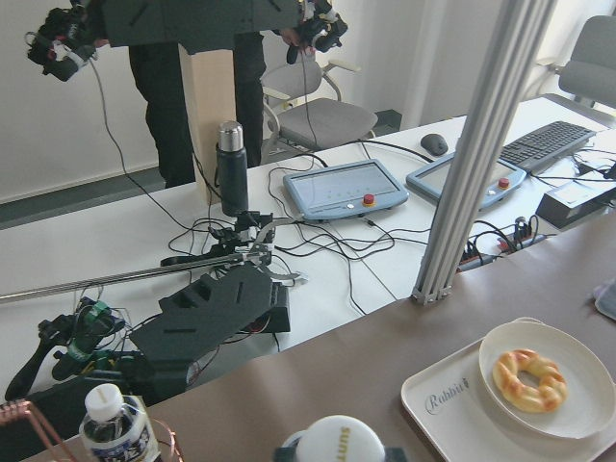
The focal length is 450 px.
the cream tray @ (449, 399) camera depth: 674 millimeters
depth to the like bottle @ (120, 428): 439 millimeters
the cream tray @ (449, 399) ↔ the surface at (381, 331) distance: 154 millimeters
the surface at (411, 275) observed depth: 1027 millimeters
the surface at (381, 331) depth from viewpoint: 772 millimeters
